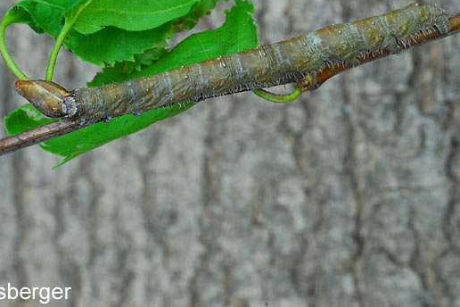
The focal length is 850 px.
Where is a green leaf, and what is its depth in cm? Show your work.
Position in the image: (176, 57)
Endpoints: (46, 150), (253, 23)
Size in pixels = sqrt((253 - 46)**2 + (150 - 23)**2) = 243 px
Physical size ~ 3.7 cm
Distance from the camera = focal length * physical size / size in pixels = 850 * 3.7 / 243 = 12.9 cm
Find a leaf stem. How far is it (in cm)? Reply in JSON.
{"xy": [4, 45], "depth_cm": 12.0}
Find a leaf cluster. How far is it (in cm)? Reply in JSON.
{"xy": [143, 23], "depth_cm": 12.6}
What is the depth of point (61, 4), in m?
0.124
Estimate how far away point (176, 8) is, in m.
0.127
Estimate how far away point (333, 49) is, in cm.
12.9
